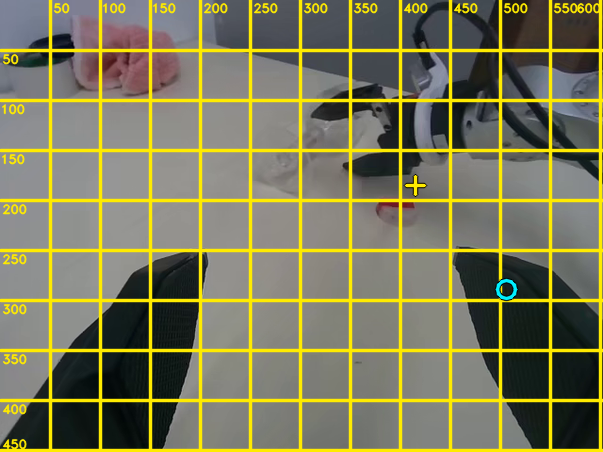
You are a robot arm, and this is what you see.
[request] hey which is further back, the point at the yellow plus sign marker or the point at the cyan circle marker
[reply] The point at the yellow plus sign marker
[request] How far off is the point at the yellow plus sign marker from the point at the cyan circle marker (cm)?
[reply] 33.1cm
